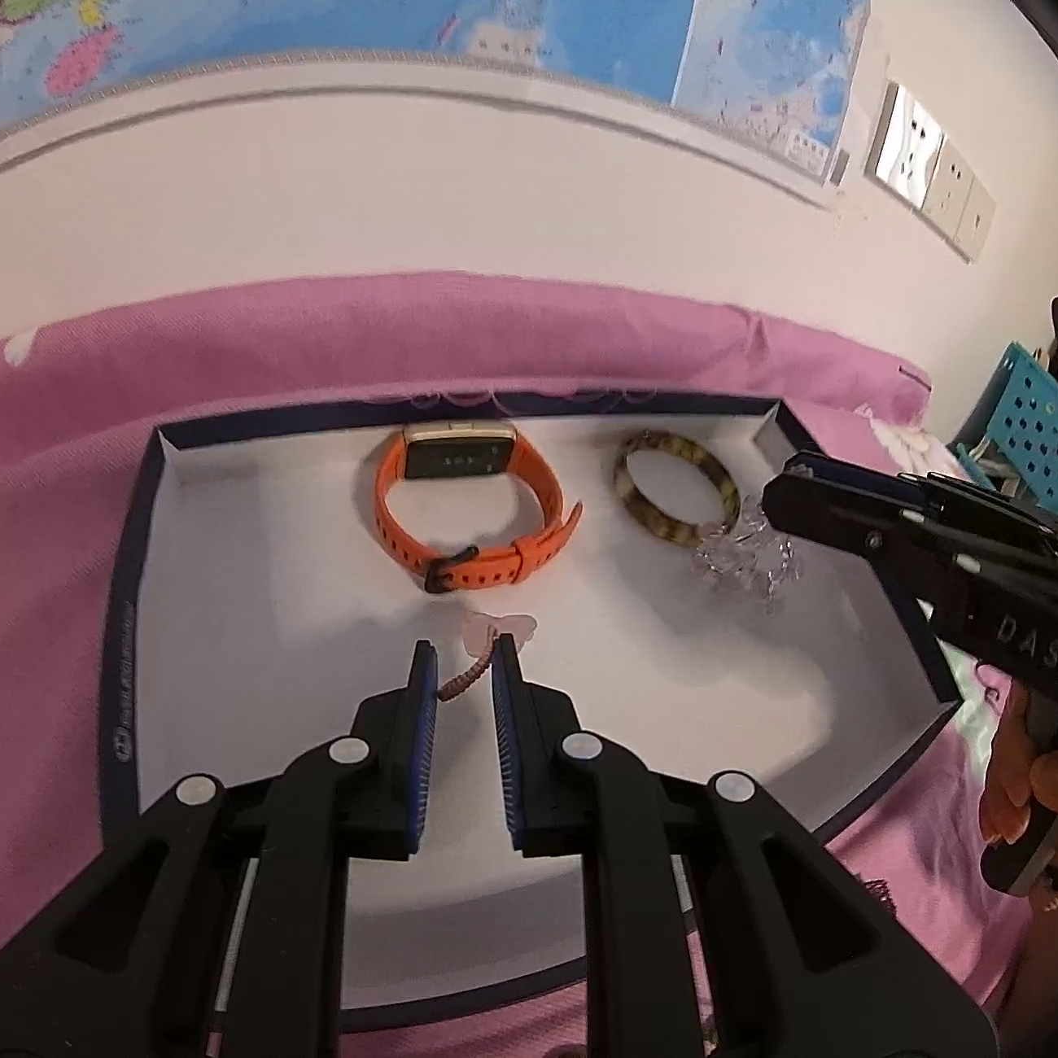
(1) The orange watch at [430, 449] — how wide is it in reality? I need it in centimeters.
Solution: 6.7 centimeters
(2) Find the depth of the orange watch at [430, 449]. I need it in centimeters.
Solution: 17.7 centimeters
